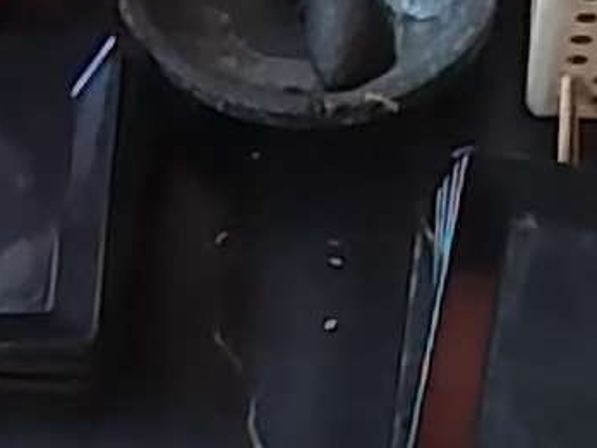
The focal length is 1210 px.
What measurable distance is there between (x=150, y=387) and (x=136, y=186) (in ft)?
0.353

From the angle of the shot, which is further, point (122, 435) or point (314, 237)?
point (314, 237)

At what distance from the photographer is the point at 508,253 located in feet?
2.099

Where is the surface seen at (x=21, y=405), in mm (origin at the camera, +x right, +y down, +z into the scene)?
(-145, 95, 631)

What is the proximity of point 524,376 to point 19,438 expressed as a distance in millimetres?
260

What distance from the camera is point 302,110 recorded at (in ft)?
2.173

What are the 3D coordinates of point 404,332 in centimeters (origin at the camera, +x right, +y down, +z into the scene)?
(5.7, 5.8, 64.5)

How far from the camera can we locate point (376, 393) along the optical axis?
2.053 feet

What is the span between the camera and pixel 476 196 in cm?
65.1

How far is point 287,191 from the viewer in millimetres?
705

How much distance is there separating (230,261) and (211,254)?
1.2 centimetres

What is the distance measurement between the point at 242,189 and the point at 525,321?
0.189 m

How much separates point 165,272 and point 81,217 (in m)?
0.074

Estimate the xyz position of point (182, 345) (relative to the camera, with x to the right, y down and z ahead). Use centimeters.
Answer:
(-6.2, 6.6, 65.0)

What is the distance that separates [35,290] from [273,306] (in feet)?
0.426

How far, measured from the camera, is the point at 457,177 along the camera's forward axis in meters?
0.658

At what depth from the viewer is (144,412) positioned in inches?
24.72

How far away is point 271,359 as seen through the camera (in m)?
0.642

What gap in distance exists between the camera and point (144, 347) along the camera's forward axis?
2.130 ft

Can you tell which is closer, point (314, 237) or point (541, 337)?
point (541, 337)
